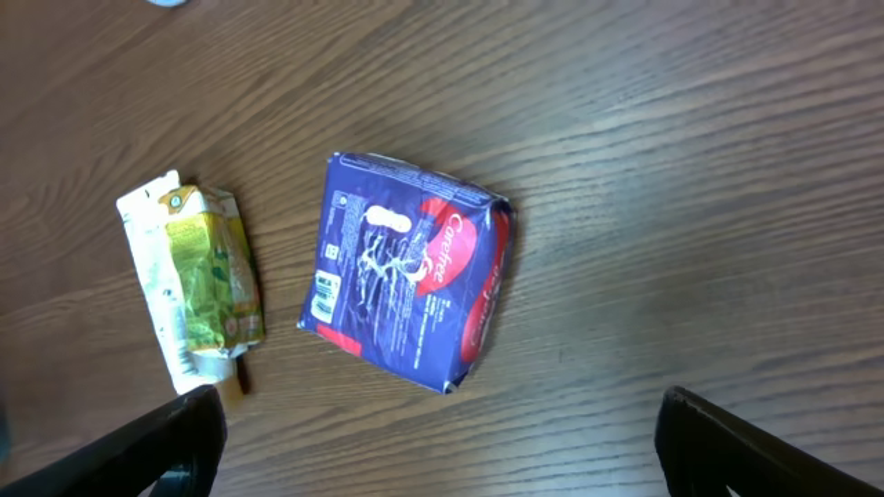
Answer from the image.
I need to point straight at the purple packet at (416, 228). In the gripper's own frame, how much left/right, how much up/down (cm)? 1.4 to the left, 2.9 down
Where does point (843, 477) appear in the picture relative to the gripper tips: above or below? below
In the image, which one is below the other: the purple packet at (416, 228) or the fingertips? the fingertips
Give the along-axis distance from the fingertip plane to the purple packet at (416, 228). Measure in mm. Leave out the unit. 174
